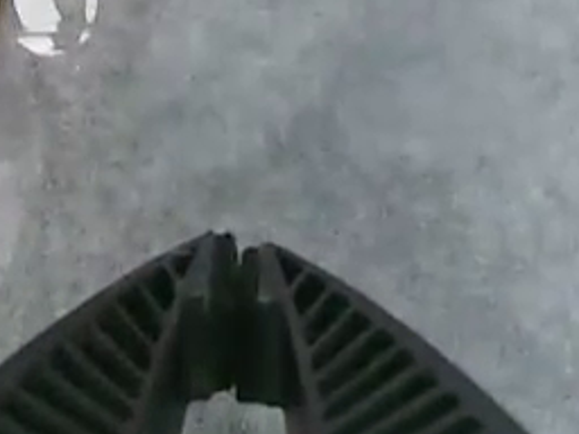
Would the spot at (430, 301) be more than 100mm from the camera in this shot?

Yes.

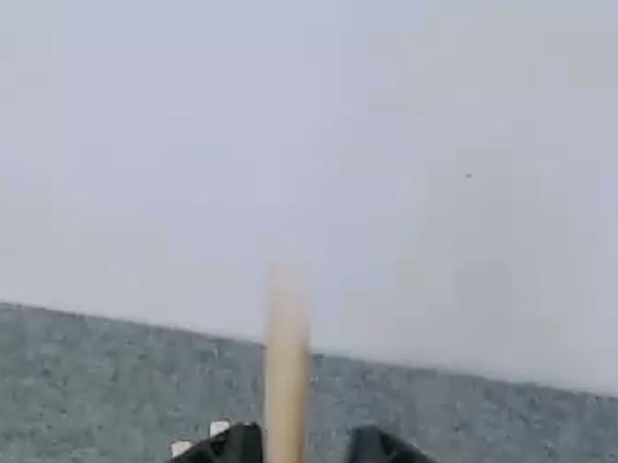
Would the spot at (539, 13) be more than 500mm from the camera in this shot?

No.

